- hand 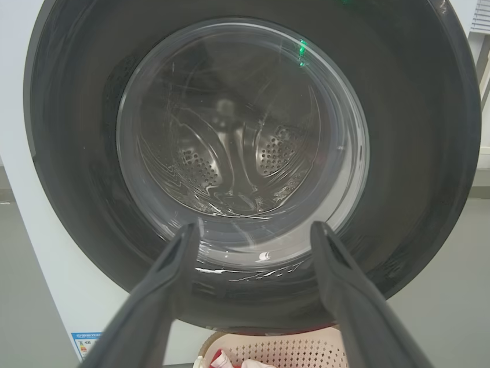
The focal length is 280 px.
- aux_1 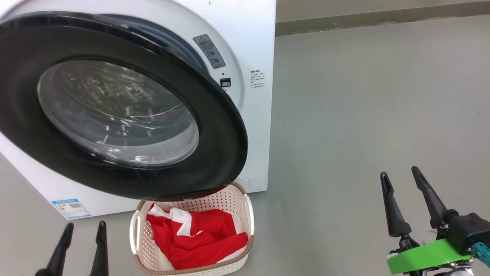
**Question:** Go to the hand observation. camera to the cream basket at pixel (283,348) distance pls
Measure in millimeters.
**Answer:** 553

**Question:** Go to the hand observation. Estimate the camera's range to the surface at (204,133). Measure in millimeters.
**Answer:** 429

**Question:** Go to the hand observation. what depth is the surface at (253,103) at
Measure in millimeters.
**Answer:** 409

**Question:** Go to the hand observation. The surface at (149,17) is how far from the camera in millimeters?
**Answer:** 318

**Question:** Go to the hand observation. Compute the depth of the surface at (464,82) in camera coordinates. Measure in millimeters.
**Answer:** 257

